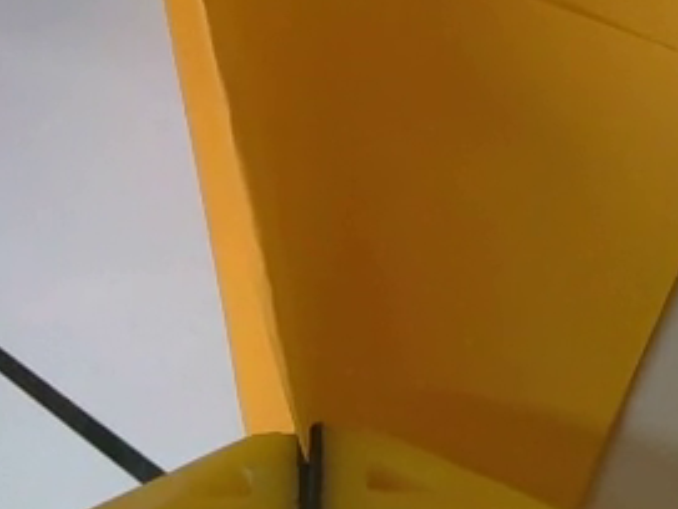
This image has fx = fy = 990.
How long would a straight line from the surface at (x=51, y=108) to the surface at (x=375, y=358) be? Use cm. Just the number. 8.0
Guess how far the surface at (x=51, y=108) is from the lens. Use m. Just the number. 0.157
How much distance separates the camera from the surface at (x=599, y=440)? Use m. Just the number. 0.100
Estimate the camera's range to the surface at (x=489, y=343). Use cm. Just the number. 10.3
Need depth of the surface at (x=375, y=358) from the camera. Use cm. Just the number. 10.5
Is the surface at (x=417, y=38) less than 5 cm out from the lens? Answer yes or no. no
